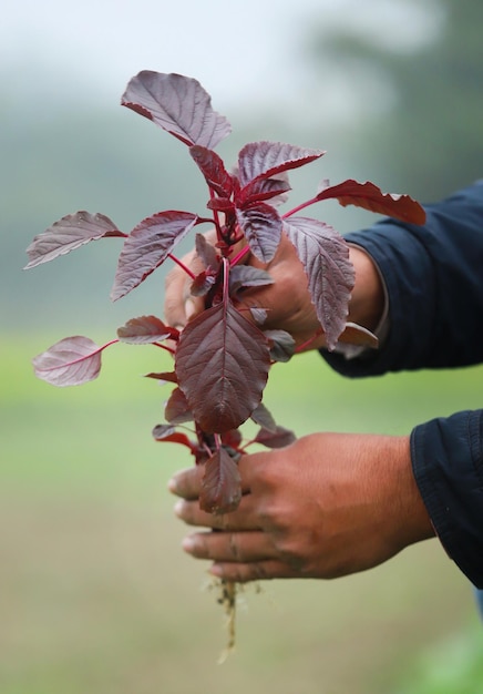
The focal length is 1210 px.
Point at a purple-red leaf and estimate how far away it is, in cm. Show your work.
Location: (324, 272)
Opposite edges: (308, 217), (334, 347)
Apparent size = sqrt((334 - 308)^2 + (347 - 217)^2) = 133 px
True size: about 7.8 cm
Distance = focal length * true size / apparent size = 1210 * 7.8 / 133 = 71.0 cm
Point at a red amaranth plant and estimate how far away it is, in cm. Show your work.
Location: (222, 328)
Opposite edges: (199, 84), (230, 608)
Apparent size = sqrt((230 - 199)^2 + (608 - 84)^2) = 525 px
True size: about 32.8 cm
Distance = focal length * true size / apparent size = 1210 * 32.8 / 525 = 75.6 cm
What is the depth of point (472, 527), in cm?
80.5
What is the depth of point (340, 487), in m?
0.85
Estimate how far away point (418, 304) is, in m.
1.00
